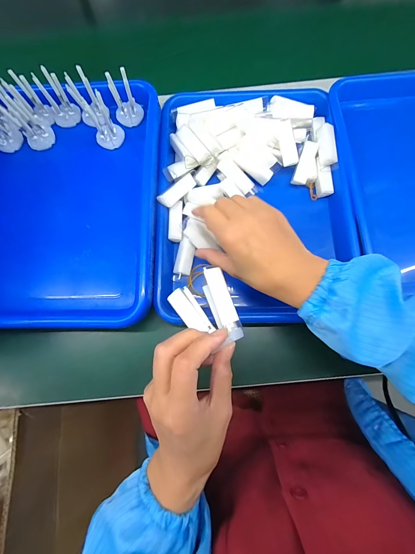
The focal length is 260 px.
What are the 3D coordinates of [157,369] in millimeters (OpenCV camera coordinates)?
(-41, 75, 221)

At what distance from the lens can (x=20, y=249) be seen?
0.373m

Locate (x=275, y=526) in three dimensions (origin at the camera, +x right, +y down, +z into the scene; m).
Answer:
(0.050, 0.181, 0.202)

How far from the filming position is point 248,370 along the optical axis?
38.5cm

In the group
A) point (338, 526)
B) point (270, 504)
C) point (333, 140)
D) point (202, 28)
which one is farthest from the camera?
point (202, 28)

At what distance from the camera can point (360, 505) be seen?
7.70 inches

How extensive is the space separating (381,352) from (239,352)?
8.25 inches

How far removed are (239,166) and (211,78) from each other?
8.329 ft

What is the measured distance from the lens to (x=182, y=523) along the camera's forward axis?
0.770 ft

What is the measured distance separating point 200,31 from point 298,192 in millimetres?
2432

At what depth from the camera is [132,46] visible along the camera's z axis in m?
1.945

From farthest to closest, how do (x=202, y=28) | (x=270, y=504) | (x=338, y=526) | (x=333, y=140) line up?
(x=202, y=28) > (x=333, y=140) > (x=270, y=504) > (x=338, y=526)

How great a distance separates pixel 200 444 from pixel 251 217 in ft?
0.681

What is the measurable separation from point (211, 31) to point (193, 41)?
0.508 ft

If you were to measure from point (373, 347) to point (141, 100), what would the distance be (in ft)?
1.334

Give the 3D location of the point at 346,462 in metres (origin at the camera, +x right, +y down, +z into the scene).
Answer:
(0.126, 0.167, 0.246)

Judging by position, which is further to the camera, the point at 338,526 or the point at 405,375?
the point at 405,375

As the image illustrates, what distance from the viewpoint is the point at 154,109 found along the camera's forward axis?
0.351 metres

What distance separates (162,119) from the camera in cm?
36.7

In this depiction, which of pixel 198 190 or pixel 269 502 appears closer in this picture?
pixel 269 502

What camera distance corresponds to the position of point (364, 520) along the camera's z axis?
18.6cm

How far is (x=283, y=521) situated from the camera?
0.203m

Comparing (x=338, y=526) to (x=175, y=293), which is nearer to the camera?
(x=338, y=526)
